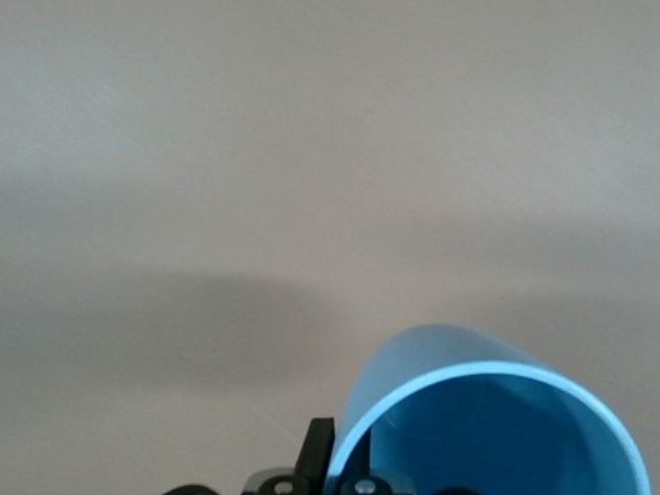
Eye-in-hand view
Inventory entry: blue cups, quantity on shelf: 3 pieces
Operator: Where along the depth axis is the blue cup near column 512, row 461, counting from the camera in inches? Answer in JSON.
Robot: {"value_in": 7.2}
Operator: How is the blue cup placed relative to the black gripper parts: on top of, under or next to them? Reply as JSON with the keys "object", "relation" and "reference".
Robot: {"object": "blue cup", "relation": "next to", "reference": "black gripper parts"}
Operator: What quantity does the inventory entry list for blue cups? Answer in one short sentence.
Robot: The entry lists 3 pieces.
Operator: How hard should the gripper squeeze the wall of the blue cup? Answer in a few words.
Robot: Gently, to avoid bending it
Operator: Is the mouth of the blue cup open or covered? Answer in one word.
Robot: Open
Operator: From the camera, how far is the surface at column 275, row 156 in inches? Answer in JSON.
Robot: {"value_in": 12.3}
